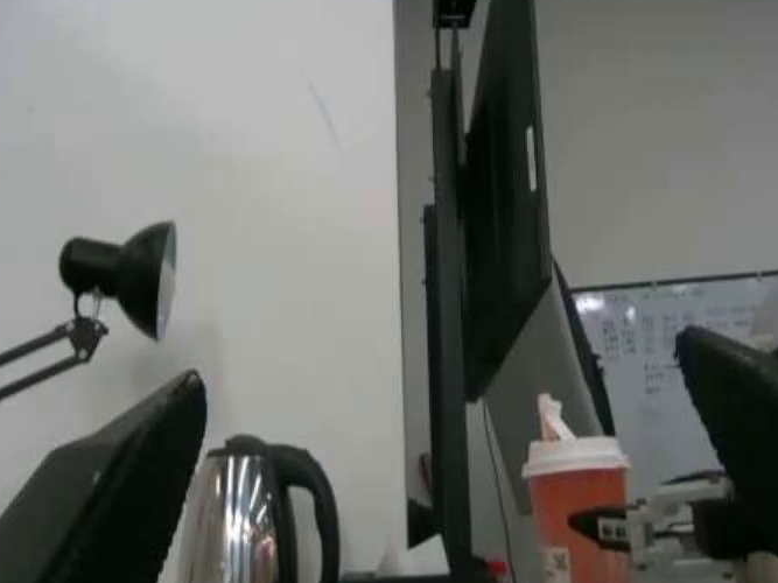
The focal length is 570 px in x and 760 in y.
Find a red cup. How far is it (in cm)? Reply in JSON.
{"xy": [575, 475], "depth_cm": 44.6}
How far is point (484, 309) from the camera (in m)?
1.09
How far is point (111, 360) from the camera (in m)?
0.88
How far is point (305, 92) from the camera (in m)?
0.96
